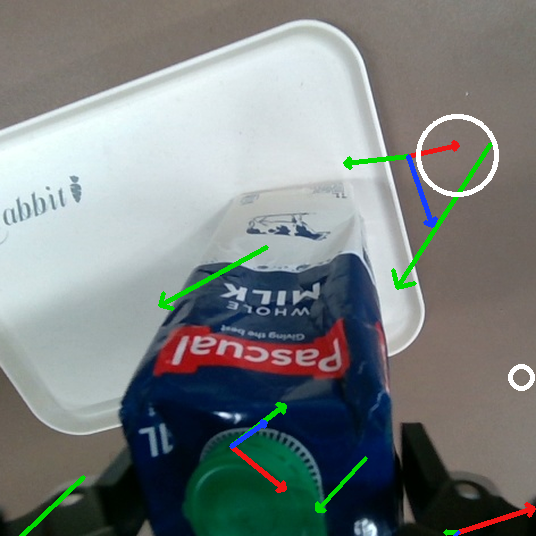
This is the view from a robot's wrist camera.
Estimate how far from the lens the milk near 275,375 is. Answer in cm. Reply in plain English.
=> I'd estimate 11.5 cm.
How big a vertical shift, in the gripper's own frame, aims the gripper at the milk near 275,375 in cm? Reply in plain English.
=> About 3.9 cm up.
